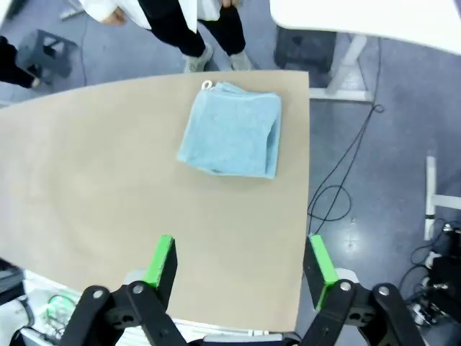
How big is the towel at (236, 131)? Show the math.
Physical size: about 18.9 cm
Edges: (188, 121), (278, 141)
Apparent size = sqrt((278 - 188)^2 + (141 - 121)^2) = 92 px
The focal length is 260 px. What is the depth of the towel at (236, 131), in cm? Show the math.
Distance from the camera = focal length * physical size / apparent size = 260 * 18.9 / 92 = 53.4 cm
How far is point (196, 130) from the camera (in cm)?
52.0
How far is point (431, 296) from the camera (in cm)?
111.9
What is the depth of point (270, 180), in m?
0.547
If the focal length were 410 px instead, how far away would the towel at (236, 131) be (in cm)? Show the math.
Distance from the camera = focal length * physical size / apparent size = 410 * 18.9 / 92 = 84.2 cm
